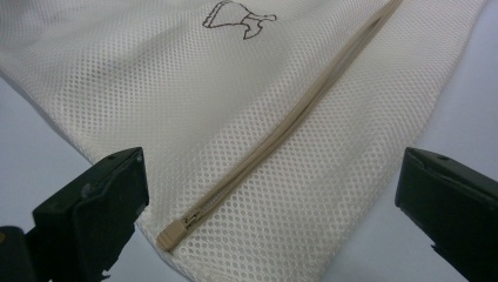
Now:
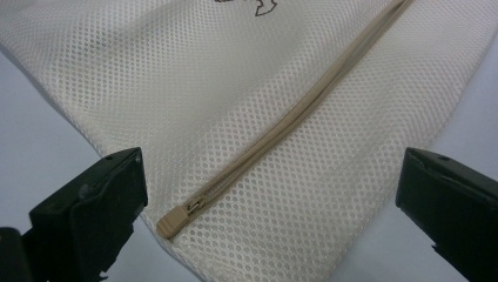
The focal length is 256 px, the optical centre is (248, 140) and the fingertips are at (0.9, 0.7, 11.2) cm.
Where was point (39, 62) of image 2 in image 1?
[45, 93]
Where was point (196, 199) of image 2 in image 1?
[193, 212]
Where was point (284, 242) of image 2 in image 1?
[277, 249]
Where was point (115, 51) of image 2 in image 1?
[115, 78]
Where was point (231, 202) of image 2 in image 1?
[226, 214]
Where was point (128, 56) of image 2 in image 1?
[127, 83]
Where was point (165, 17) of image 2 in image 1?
[160, 44]
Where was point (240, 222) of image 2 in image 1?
[235, 232]
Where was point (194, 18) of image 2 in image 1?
[187, 44]
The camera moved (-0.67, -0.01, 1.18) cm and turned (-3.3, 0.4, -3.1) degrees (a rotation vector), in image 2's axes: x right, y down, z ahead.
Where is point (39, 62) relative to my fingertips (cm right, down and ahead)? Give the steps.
In image 1: (45, 93)
Lens distortion: small
Corrected for the turn = (45, 93) rotated by (3.3, -0.4, 3.1) degrees = (43, 66)
Parallax in x = 43 − 39 = 4 px, too small to triangulate
Estimated depth ≈ 19.1 cm
Right of the camera ≈ -15.8 cm
Down from the camera ≈ -5.9 cm
Offset = (right, down, depth) − fingertips = (-15.8, -5.9, 19.1) − (0.9, 0.7, 11.2) = (-16.7, -6.6, 7.9) cm
If I closed now, would that point be between the fingertips? no
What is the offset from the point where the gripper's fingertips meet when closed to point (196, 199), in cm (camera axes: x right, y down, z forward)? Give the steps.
In image 1: (193, 212)
Lens distortion: small
Corrected for the turn = (193, 212) rotated by (3.3, -0.4, 3.1) degrees = (189, 193)
Parallax in x = 189 − 196 = -7 px, too small to triangulate
Estimated depth ≈ 13.9 cm
Right of the camera = (x − centre x) × depth / focal length = (196 − 248) × 13.9 / 256 = -2.8 cm
Down from the camera = (y − centre y) × depth / focal length = (199 − 140) × 13.9 / 256 = 3.2 cm
Offset = (right, down, depth) − fingertips = (-2.8, 3.2, 13.9) − (0.9, 0.7, 11.2) = (-3.7, 2.5, 2.7) cm
If I closed now, would that point be between the fingertips? no
